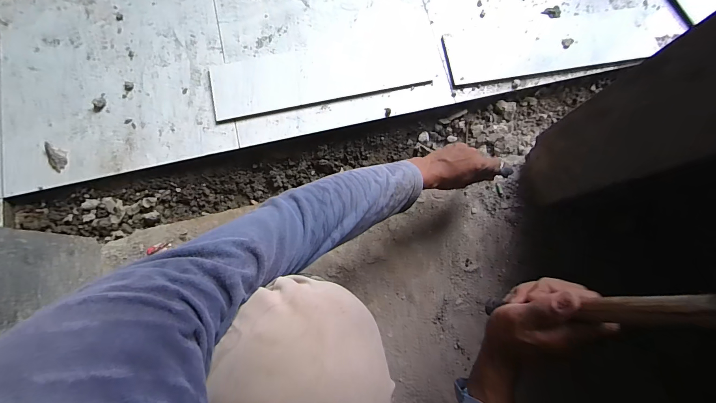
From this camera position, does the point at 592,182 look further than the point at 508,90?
No

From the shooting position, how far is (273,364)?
0.179m

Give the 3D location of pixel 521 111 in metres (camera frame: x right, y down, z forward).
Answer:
(0.407, -0.226, 0.789)

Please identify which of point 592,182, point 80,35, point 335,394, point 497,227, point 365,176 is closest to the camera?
point 335,394

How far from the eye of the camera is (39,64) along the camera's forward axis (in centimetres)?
74.8

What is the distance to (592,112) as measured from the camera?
1.695 ft

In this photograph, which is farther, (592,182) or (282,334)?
(592,182)

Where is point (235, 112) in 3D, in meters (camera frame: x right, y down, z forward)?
(-0.275, -0.200, 0.709)

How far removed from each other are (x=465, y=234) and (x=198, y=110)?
65.8 cm

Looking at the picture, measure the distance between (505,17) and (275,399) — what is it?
95.2 cm

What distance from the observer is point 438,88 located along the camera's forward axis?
29.32 inches

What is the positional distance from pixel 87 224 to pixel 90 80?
13.18 inches

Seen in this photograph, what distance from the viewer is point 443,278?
0.667 m

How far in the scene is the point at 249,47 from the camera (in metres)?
0.755

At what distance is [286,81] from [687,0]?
1034mm

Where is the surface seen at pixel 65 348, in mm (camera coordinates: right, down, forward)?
(-132, 66, 142)

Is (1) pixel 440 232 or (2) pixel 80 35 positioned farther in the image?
(2) pixel 80 35

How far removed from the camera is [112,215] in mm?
725

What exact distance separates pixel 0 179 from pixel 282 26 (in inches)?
28.03

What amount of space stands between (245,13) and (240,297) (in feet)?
2.582

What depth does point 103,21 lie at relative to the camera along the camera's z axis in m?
0.763

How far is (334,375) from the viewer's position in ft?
0.592

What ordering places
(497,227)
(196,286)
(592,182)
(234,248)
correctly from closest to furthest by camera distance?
(196,286) < (234,248) < (592,182) < (497,227)
